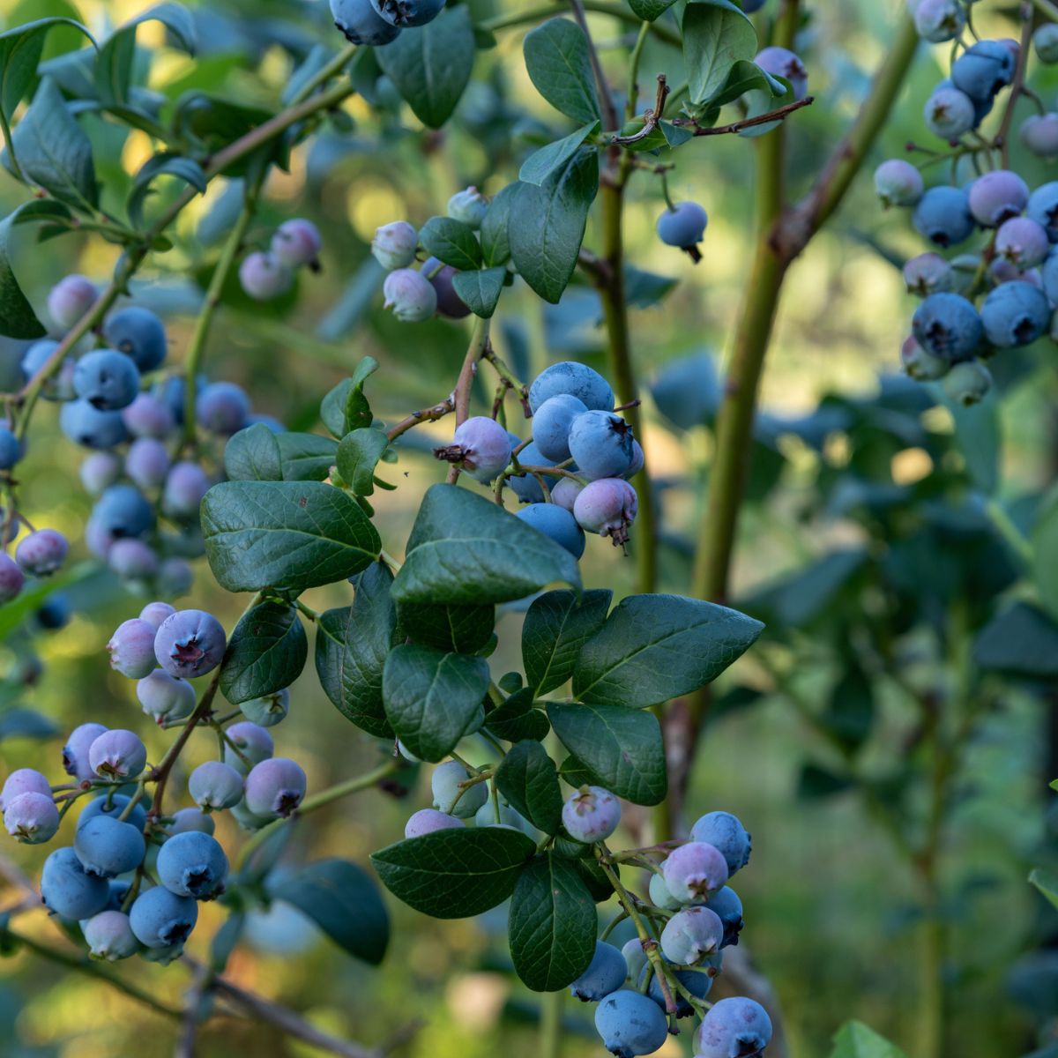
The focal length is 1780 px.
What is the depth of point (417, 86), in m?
0.40
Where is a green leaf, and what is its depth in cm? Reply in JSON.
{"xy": [476, 552], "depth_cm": 29.0}
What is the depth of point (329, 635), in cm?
33.2
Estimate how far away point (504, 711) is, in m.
0.32
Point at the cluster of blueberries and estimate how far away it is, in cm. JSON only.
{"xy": [560, 458], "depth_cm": 32.5}
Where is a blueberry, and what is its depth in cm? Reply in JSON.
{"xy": [571, 385], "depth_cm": 32.7}
